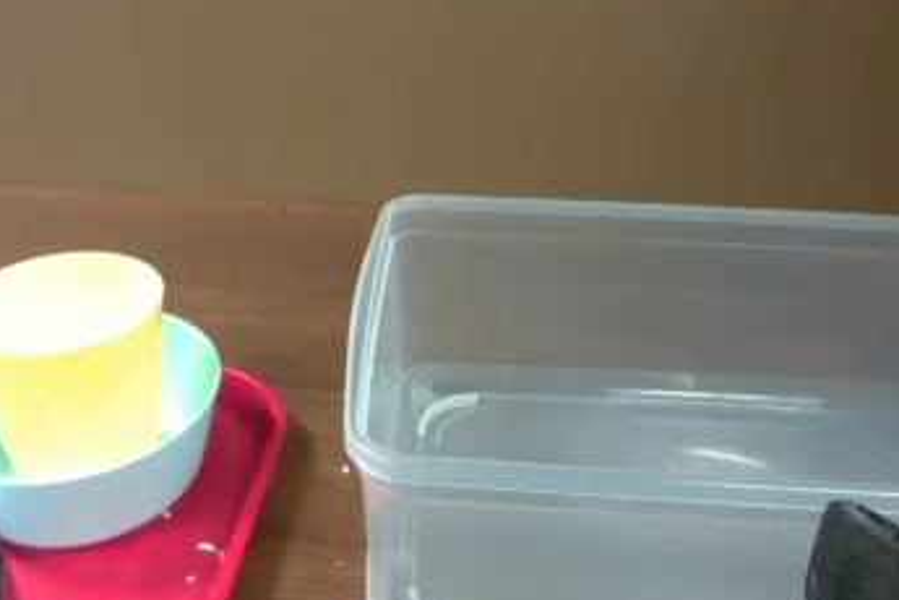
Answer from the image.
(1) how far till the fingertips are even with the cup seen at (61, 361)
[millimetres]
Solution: 175mm
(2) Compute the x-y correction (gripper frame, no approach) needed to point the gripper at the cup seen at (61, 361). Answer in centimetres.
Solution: 12.0cm to the left / 9.2cm down
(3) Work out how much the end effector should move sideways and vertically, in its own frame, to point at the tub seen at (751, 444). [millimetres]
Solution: 157mm to the right / 178mm down
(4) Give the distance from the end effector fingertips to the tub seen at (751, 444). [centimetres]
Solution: 33.7cm
